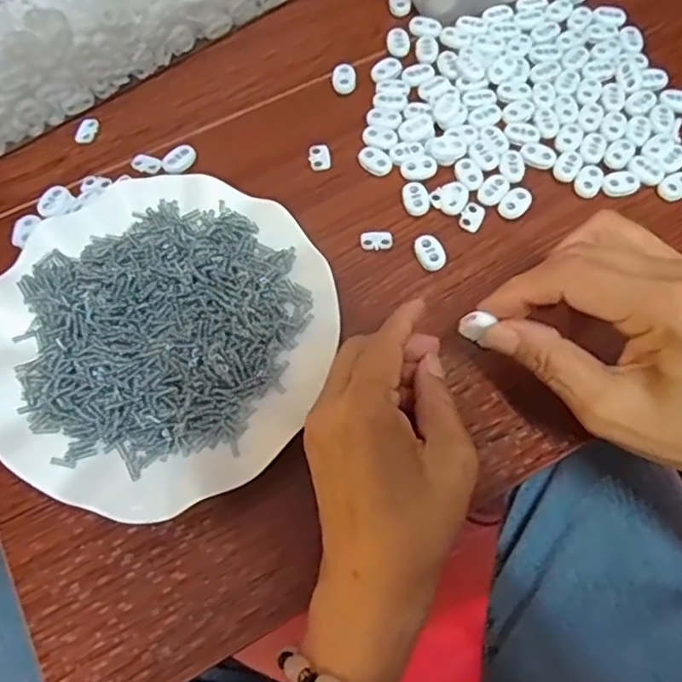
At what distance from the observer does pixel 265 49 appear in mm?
442

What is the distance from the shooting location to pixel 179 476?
298 millimetres

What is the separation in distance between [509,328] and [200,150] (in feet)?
0.77

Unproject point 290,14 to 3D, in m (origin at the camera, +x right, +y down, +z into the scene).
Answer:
(-0.037, -0.237, 0.452)

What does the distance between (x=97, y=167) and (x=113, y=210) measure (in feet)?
0.19

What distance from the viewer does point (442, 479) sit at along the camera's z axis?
26.2 centimetres

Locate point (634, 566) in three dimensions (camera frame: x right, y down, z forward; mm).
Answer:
(189, 145, 400)

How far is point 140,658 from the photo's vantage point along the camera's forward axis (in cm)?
28.9

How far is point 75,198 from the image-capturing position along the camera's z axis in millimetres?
378

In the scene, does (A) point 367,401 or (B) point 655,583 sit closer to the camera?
(A) point 367,401

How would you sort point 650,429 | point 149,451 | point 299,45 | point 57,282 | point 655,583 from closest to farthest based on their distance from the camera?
point 650,429, point 149,451, point 57,282, point 655,583, point 299,45

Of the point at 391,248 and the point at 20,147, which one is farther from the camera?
the point at 20,147

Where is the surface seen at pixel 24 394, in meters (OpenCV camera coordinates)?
(-0.160, 0.027, 0.314)

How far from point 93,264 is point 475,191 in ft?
0.74

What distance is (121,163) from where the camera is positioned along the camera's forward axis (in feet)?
1.30

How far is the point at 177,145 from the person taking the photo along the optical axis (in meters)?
0.40

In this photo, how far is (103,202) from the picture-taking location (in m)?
0.36

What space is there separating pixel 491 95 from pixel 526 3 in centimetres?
9.0

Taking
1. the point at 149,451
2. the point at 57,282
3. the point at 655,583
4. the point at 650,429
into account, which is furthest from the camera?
the point at 655,583

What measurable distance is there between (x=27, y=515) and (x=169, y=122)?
0.856ft

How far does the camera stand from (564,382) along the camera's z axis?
261 mm

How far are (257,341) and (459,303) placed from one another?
117mm

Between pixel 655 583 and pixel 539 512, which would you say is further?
pixel 539 512
